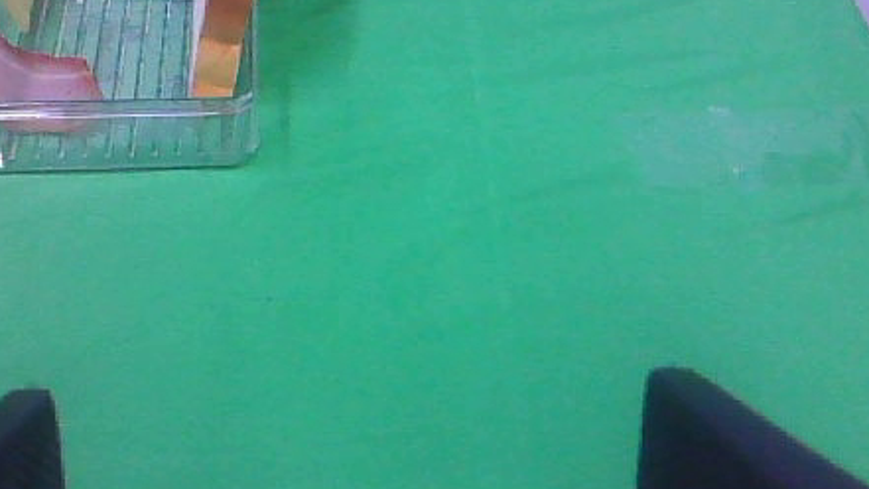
find the forward offset of the bacon strip @ (x=8, y=73) from the fingertips along the tool axis
I need it in mm. A rough figure will do. -> 361 millimetres.
How much left-right adjustment before the fingers are lined up with the bacon strip @ (x=8, y=73) (mm)? A rough figure will do. -> Left 149 millimetres.
